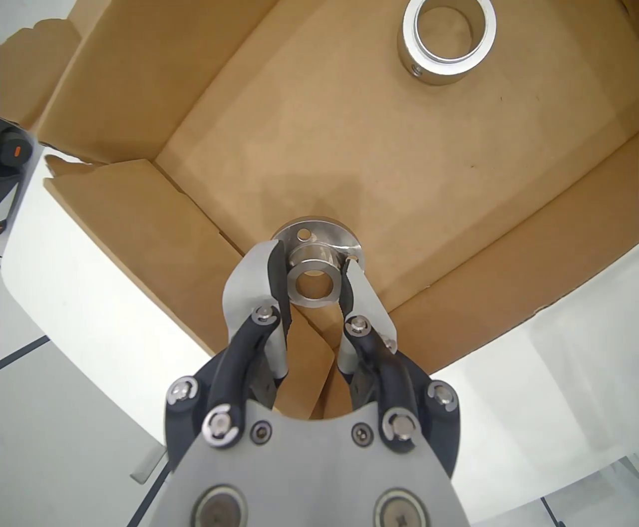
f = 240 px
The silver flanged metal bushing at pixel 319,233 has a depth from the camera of 4.8 inches.
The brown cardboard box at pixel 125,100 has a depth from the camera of 5.1 inches.
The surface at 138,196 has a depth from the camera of 5.8 inches.
